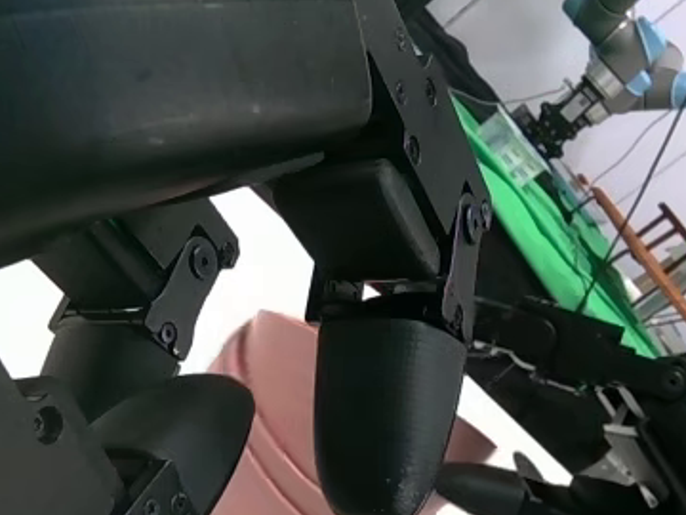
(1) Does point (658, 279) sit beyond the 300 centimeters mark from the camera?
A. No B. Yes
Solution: A
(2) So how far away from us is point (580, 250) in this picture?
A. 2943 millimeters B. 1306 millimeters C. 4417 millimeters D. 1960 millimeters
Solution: B
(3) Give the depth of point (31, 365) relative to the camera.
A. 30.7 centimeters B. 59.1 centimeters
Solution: A
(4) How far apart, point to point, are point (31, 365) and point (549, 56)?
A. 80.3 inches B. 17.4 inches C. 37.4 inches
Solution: A
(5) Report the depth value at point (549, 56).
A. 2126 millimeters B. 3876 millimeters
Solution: A
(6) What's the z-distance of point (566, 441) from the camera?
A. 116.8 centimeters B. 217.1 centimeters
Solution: A
